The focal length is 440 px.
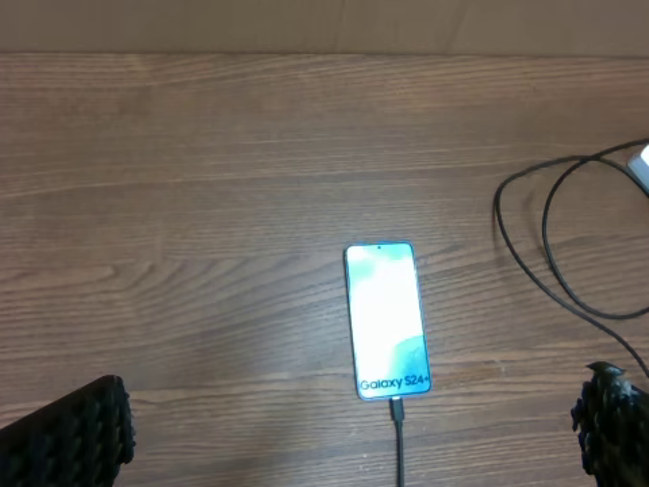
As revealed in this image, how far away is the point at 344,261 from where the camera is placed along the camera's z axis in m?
0.471

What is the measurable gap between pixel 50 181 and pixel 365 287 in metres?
0.345

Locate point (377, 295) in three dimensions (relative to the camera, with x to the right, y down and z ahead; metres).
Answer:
(0.056, 0.054, 0.458)

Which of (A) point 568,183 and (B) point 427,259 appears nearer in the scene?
(B) point 427,259

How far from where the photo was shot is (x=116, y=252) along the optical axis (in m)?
0.450

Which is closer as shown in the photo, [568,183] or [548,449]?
[548,449]

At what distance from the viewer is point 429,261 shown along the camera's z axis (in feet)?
1.584

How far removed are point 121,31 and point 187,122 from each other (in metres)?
0.120

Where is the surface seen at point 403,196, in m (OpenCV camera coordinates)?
(0.091, -0.053, 0.502)

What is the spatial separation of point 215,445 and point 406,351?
0.203m

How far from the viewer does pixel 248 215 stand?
18.75 inches

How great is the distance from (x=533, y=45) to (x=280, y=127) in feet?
1.162

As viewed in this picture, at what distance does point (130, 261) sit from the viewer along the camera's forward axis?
44.9 centimetres

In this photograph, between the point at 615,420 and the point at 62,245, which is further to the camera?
the point at 62,245

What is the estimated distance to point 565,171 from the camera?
1.749ft

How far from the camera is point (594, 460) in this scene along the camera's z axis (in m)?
0.088

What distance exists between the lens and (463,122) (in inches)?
21.21

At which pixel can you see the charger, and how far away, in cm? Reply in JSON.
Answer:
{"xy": [400, 440], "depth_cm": 42.5}
